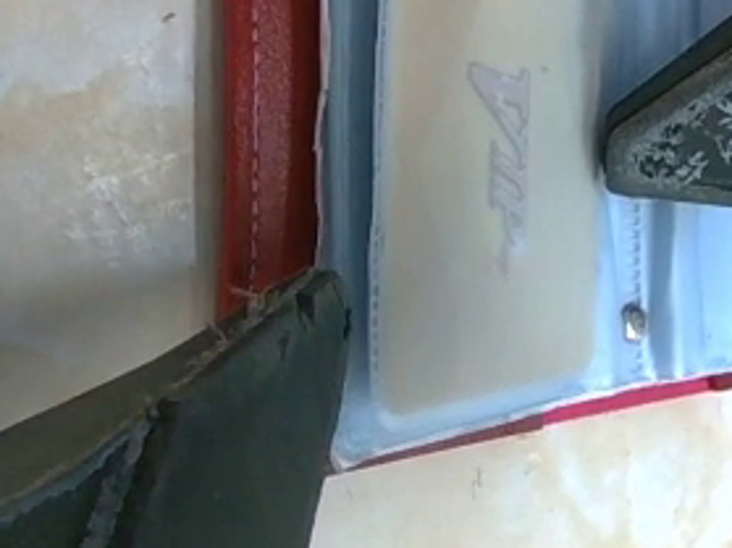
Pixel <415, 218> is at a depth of seventeen centimetres.
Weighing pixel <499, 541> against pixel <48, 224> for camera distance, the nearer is pixel <48, 224>.
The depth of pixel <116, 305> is sixteen centimetres.
